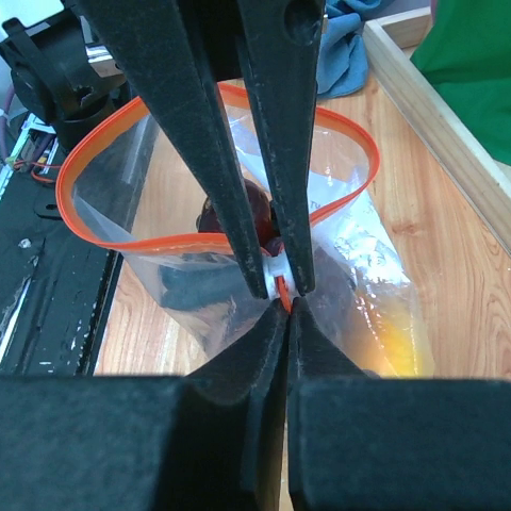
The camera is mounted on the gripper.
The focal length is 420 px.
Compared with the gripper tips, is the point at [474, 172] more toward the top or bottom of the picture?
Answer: The point at [474, 172] is nearer the top of the picture than the gripper tips.
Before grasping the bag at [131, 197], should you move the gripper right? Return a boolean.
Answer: False
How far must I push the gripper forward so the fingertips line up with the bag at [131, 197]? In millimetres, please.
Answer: The approach-axis offset between the TCP and the bag at [131, 197] is 239 millimetres.
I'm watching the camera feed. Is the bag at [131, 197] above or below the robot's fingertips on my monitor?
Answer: The bag at [131, 197] appears above the robot's fingertips in the shot.
